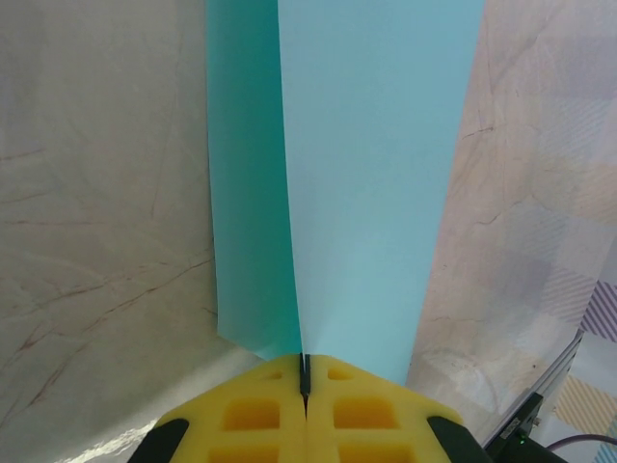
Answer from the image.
1. Estimate depth: point (x=48, y=430).
7.4 centimetres
2. Tell me how far into the scene point (x=181, y=265) sits, measured from the camera.
8.2 centimetres
3. From the camera, how far is point (x=194, y=174)?
7.7 centimetres
